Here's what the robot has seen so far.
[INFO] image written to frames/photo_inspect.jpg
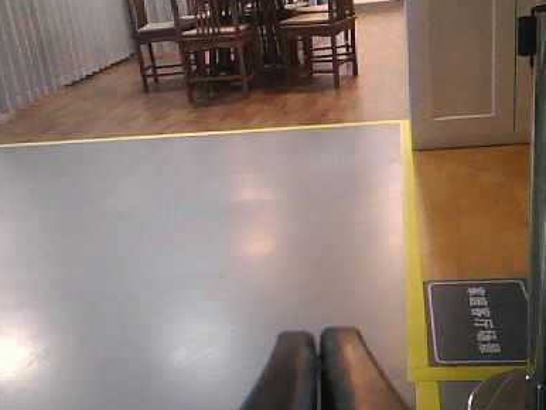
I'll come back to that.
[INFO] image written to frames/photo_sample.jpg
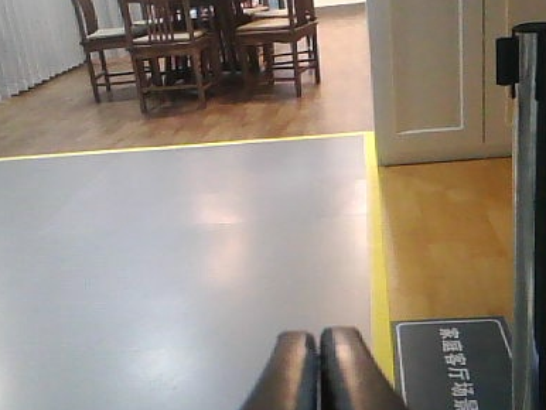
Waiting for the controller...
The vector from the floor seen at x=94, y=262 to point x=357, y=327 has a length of 1.05 metres.
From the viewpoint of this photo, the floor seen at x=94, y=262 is 2.41 metres away.
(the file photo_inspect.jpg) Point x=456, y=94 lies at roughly 3.08 metres from the camera.
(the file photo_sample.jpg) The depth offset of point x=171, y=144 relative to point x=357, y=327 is 1.90 metres.
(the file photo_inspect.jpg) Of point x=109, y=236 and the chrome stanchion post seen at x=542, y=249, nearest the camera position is the chrome stanchion post seen at x=542, y=249.
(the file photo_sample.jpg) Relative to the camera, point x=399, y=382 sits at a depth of 1.57 metres.
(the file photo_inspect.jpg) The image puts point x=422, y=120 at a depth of 3.16 metres.
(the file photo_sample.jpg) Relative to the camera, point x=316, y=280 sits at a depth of 2.05 metres.
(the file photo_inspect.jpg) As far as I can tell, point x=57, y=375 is 1.80 metres from the camera.
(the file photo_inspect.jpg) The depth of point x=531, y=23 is 1.15 metres.
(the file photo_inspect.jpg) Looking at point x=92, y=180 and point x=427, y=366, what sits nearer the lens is point x=427, y=366.
